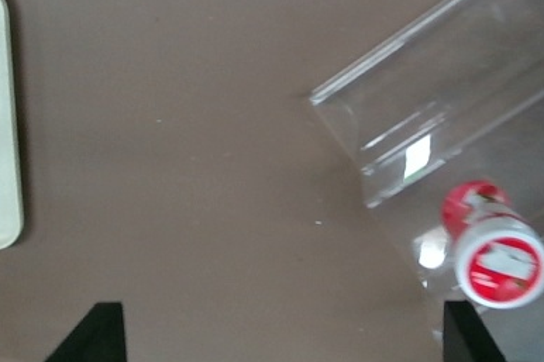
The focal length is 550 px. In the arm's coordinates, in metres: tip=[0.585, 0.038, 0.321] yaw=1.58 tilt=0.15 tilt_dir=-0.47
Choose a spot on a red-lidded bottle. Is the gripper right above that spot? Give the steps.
Red-lidded bottle: at (501, 259)
Spot straight below the gripper: (336, 83)
Offset right in the image ≈ 0.103 m
Offset up in the image ≈ -0.074 m
Image right, in the arm's axes = (cos(yaw), sin(yaw)) = (cos(1.58), sin(1.58)) = (-0.009, 1.000)
Image up, in the arm's axes = (-sin(yaw), cos(yaw)) = (-1.000, -0.009)
Move = offset right × image right + offset up × image up = 0.103 × (-0.009, 1.000) + (-0.074) × (-1.000, -0.009) = (0.073, 0.104) m
Goal = tip + move = (0.585, 0.038) + (0.073, 0.104) = (0.658, 0.142) m
Distance to move = √(0.073² + 0.104²) = 0.127 m
Lined up (within 0.02 m)? 0.127 ≥ 0.02, so no
